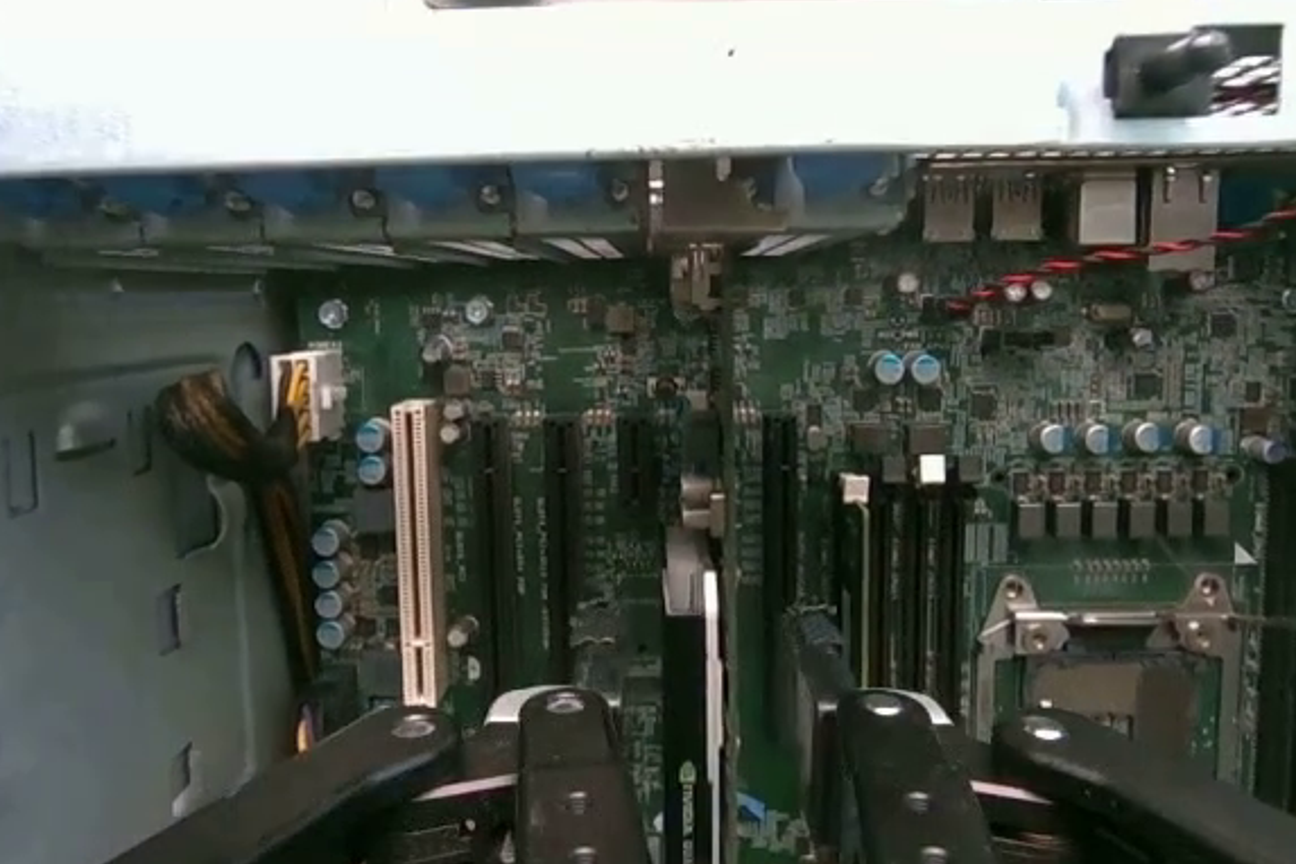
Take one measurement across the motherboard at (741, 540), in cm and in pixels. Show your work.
True size ≈ 27.8 cm
Endpoints: (317, 614), (1293, 446)
Apparent size = √((1293 − 317)² + (614 − 446)²) = 990 px
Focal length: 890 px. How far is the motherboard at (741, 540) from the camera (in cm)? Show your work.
Depth = focal length × true size ÷ apparent size = 890 × 27.8 ÷ 990 = 25.0 cm
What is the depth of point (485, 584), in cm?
25.5
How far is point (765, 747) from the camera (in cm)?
26.1
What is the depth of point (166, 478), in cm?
19.9
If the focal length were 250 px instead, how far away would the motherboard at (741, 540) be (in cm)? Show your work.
Depth = focal length × true size ÷ apparent size = 250 × 27.8 ÷ 990 = 7.0 cm
